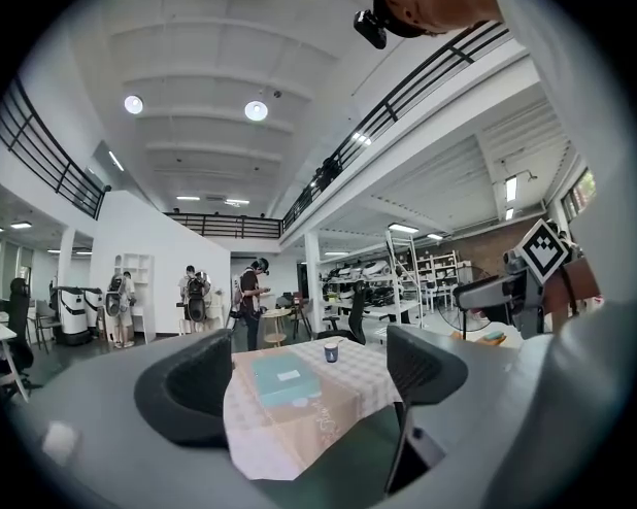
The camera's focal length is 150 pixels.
Query: Based on this photo, what's the distance between the spot at x=275, y=256 and the box @ x=285, y=378 (m)? Number only.
Result: 6.37
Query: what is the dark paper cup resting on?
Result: The cup is on the table with the checked cover.
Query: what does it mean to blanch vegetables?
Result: boil briefly, then cool in ice water
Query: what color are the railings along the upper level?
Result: black
Query: i need the depth for the box @ x=285, y=378
Report lengths in m. Number only.
Result: 0.54
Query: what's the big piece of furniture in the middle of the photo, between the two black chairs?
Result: a table with a checked cover
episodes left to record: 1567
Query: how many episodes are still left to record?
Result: 1567 episodes
Query: Say the depth of the spot at x=191, y=157. Report lengths in m. Number only.
Result: 4.41
